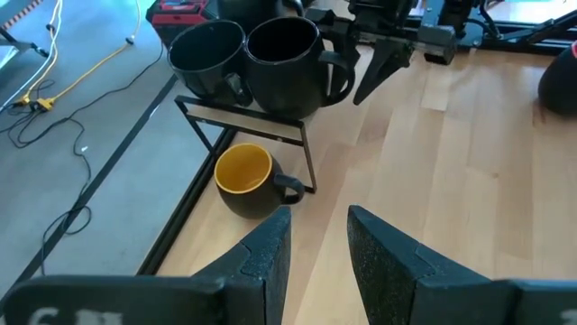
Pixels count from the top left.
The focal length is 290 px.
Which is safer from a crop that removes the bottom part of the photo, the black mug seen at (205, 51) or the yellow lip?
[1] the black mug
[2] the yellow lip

1

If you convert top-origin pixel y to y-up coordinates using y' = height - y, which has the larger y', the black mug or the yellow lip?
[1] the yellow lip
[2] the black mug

2

